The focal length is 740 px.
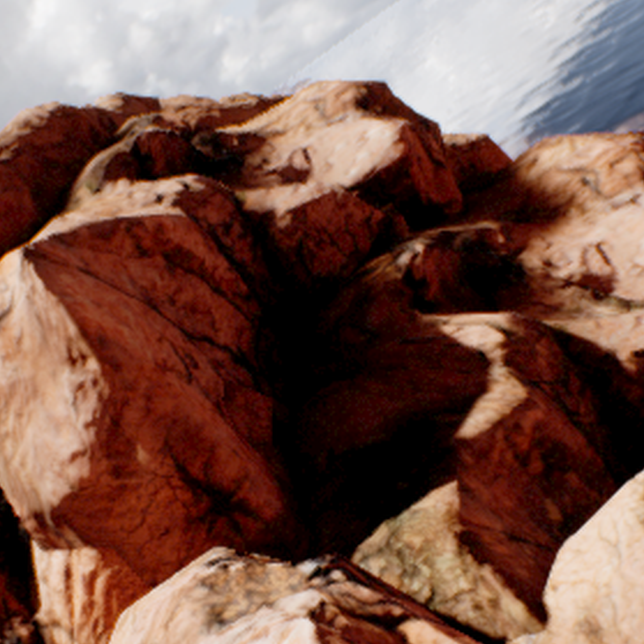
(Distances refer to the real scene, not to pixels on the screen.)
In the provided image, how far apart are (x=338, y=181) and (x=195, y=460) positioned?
69.9 ft

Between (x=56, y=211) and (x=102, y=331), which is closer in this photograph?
(x=102, y=331)

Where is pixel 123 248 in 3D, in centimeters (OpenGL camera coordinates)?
(-756, 263, -2827)

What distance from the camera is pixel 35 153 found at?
131ft

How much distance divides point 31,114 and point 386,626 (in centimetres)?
3758

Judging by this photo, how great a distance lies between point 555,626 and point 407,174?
1057 inches

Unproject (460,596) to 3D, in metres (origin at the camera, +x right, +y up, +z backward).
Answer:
(3.22, -6.43, -16.71)

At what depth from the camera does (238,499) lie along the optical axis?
67.6 ft

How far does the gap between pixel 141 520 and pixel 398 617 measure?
1047 cm

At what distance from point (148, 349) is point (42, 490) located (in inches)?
223

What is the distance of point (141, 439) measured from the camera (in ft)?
67.7

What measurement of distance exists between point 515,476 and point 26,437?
15.3 metres

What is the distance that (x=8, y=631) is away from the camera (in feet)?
80.1

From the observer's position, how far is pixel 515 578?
54.0 ft

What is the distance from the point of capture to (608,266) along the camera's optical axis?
33.6 metres

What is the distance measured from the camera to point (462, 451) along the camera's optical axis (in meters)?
20.9

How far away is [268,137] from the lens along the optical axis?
44.3m

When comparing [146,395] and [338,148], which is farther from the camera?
[338,148]

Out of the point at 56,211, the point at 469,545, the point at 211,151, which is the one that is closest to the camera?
the point at 469,545

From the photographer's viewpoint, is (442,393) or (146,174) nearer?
(442,393)

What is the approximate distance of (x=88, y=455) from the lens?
21178 millimetres

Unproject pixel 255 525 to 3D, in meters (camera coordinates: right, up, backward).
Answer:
(-1.96, -5.88, -20.56)

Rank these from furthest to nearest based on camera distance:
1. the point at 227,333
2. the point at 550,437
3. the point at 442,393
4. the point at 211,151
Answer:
the point at 211,151 > the point at 227,333 > the point at 442,393 > the point at 550,437
